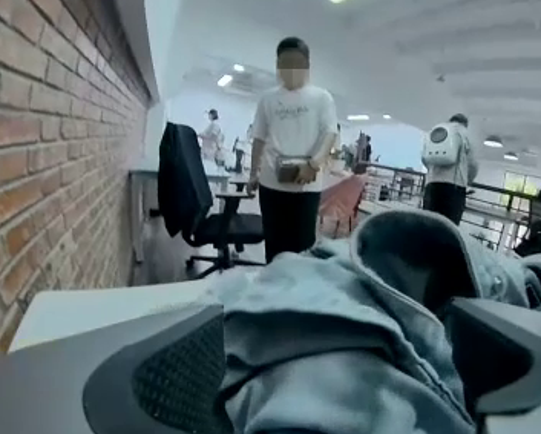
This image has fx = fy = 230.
> Point to a dark chair. Don't guess: give "unknown" if it isn't shown.
column 186, row 195
> how far apart point column 183, row 189 and point column 157, row 267
Roughly is fine.
0.9 metres
> What's the camera's distance to the person located at column 293, row 166? Roughly is fine. Don't guess: give "unknown" if it isn't shown.
1.2 metres
> is the camera less than 0.86 metres away from point column 471, row 43
no
